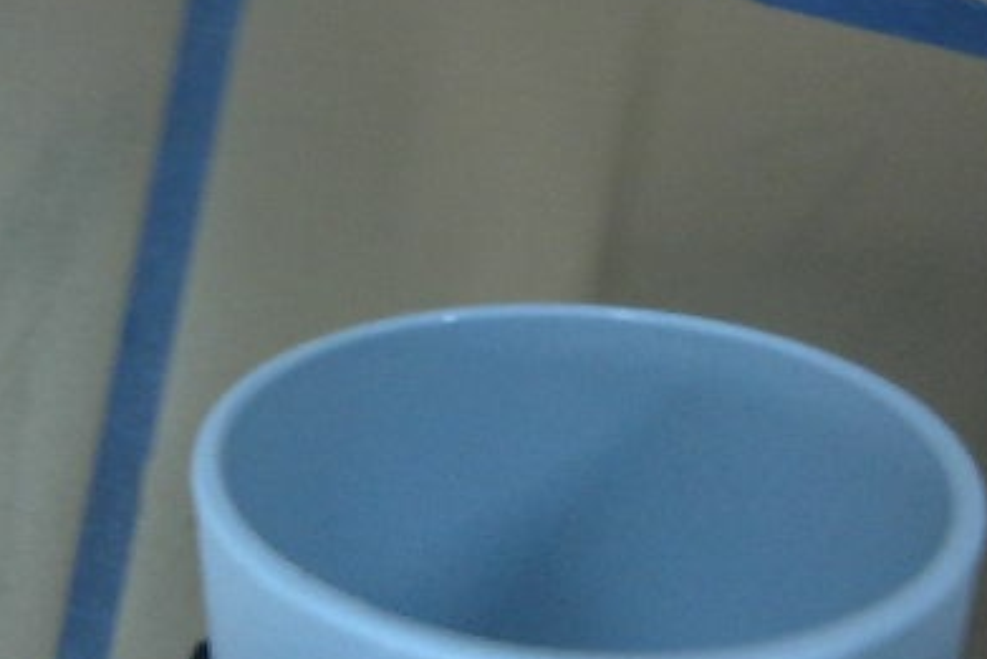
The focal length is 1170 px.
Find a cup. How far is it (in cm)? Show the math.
Pixel: (579, 581)
Endpoints: (205, 581), (973, 581)
Apparent size = 973 - 205 = 768 px
True size ≈ 9.3 cm
Distance from the camera = focal length × true size / apparent size = 1170 × 9.3 / 768 = 14.2 cm
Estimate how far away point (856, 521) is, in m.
0.155
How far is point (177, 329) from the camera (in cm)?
21.3
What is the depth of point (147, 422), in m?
0.215
